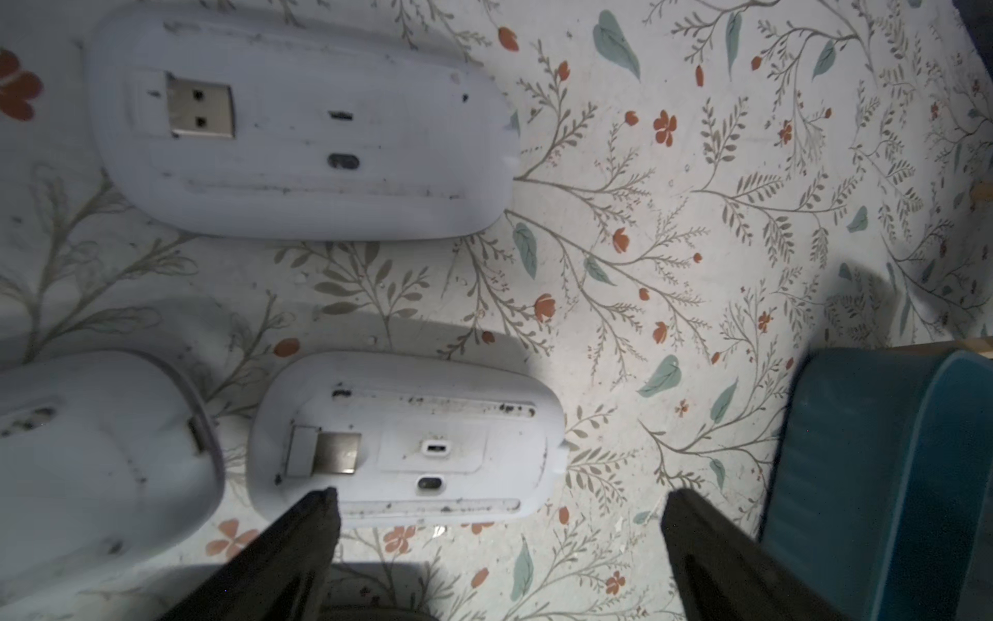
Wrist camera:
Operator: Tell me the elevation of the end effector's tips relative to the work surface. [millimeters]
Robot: To bring its tips level with the work surface, the hand must descend 56 mm.
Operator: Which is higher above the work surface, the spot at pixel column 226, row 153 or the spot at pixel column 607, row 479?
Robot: The one that's higher is the spot at pixel column 226, row 153.
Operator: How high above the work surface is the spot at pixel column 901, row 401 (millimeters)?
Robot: Measured up from the work surface, the spot at pixel column 901, row 401 is at 57 mm.
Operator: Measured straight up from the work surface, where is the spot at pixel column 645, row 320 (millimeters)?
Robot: Measured up from the work surface, the spot at pixel column 645, row 320 is at 0 mm.
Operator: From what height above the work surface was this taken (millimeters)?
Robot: The camera is 137 mm above the work surface.
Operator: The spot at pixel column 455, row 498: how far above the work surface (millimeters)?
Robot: Relative to the work surface, the height of the spot at pixel column 455, row 498 is 26 mm.
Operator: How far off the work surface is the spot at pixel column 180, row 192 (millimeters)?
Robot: The spot at pixel column 180, row 192 is 24 mm above the work surface.
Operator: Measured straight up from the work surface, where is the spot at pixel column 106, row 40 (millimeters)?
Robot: The spot at pixel column 106, row 40 is 22 mm above the work surface.
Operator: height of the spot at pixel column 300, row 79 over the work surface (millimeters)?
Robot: The spot at pixel column 300, row 79 is 25 mm above the work surface.
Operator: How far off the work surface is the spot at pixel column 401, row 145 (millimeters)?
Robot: The spot at pixel column 401, row 145 is 26 mm above the work surface.
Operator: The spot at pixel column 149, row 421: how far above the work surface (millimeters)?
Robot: The spot at pixel column 149, row 421 is 27 mm above the work surface.
